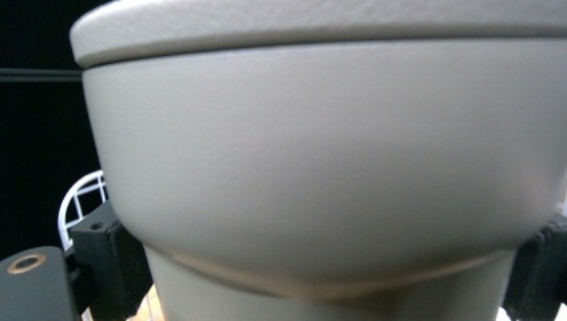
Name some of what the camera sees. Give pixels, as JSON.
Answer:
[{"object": "jar", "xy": [328, 166]}]

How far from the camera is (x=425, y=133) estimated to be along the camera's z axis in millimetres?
49
